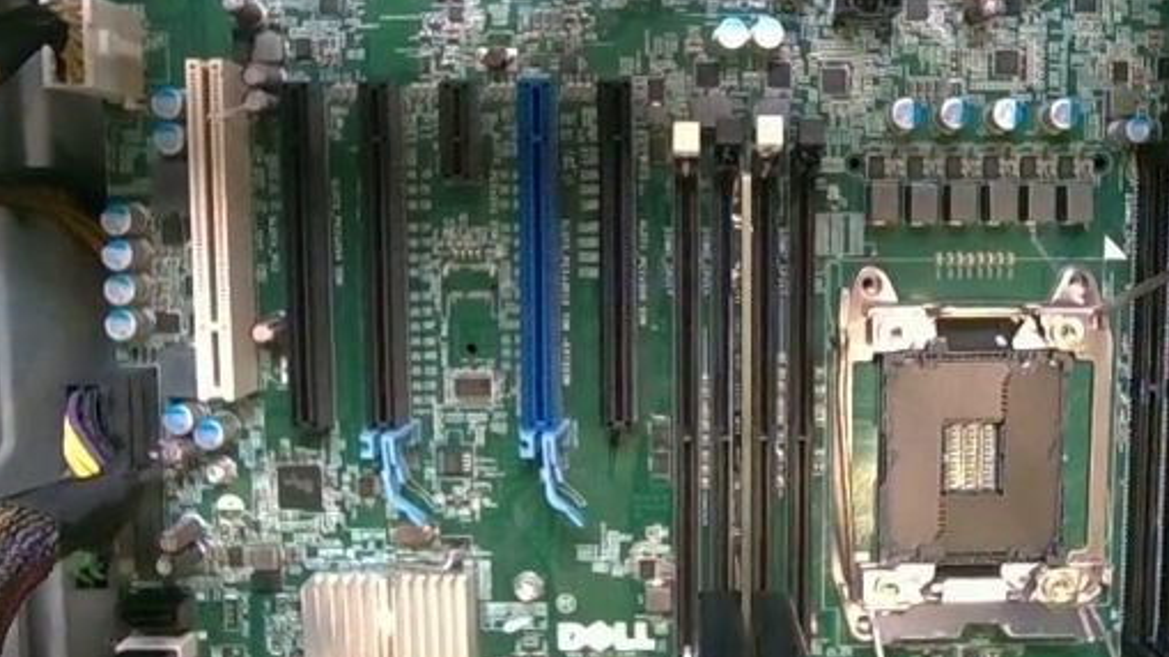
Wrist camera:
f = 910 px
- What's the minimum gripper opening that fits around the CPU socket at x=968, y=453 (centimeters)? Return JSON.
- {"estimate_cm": 7.8}
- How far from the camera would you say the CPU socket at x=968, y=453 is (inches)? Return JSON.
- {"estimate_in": 9.7}
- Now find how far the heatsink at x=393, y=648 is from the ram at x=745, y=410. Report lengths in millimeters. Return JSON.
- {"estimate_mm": 115}
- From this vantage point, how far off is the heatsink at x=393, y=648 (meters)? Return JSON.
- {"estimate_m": 0.243}
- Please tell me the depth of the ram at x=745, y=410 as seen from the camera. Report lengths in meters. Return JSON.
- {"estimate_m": 0.240}
